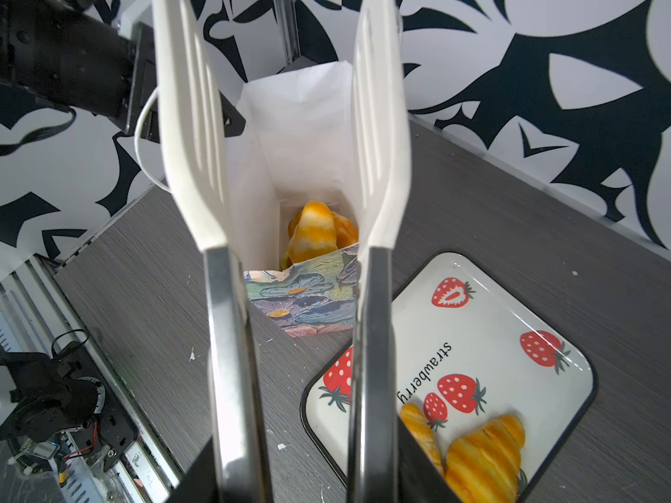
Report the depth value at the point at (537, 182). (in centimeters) Depth: 53.8 centimeters.
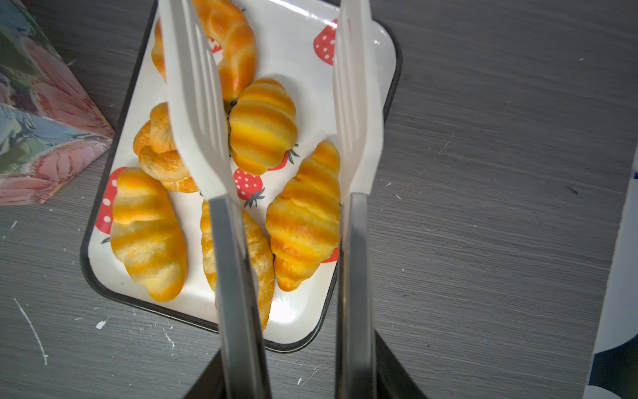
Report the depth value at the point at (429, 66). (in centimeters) Depth: 26.0 centimeters.
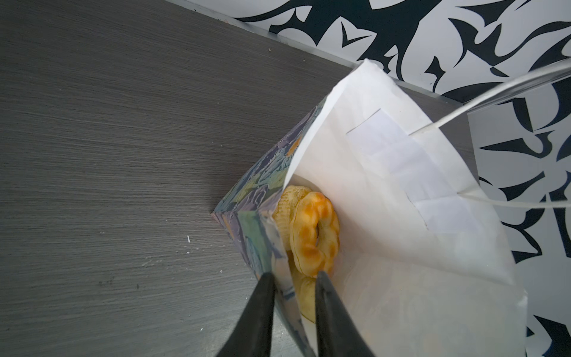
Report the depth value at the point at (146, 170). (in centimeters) Depth: 28.2 centimeters.
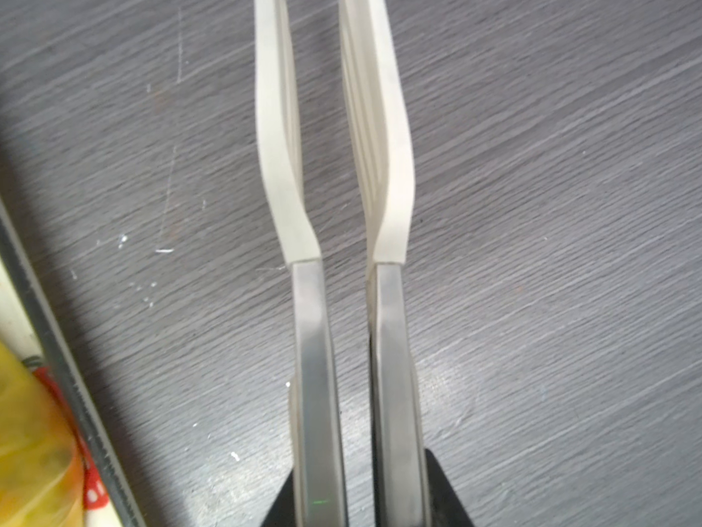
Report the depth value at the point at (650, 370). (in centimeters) Depth: 16.7 centimeters.
